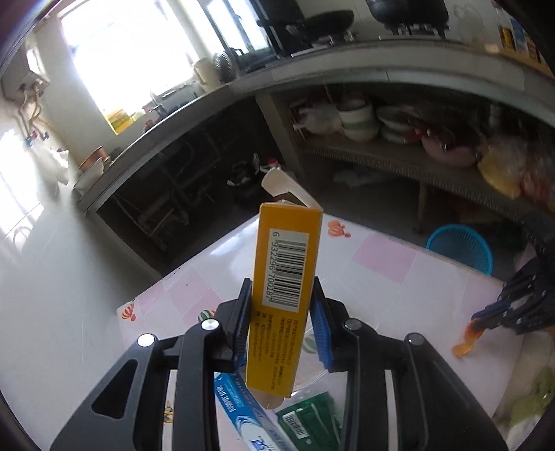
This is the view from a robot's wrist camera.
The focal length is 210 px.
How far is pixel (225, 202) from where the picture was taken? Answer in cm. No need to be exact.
About 151 centimeters.

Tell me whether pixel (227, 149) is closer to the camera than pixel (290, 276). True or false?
False.

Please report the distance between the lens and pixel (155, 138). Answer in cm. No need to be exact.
About 80 centimeters.

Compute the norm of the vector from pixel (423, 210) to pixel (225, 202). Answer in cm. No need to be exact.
About 126 centimeters.

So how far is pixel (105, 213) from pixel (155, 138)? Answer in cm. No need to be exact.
About 49 centimeters.

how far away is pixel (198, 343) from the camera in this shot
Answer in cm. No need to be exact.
About 6 centimeters.

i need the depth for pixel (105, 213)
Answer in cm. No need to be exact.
About 87 centimeters.

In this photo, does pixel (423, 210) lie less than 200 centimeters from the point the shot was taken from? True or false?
True.

